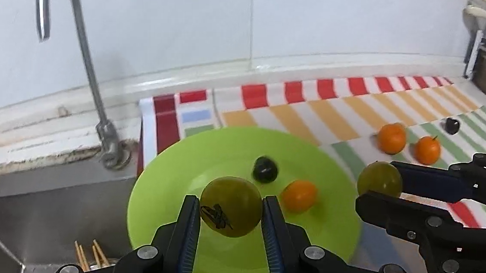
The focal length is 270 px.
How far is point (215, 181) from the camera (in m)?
0.117
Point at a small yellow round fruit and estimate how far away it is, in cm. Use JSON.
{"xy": [229, 202], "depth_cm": 11.0}
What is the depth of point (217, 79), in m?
0.394
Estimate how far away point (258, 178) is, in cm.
26.4
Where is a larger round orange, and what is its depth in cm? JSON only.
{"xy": [392, 134], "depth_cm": 29.8}
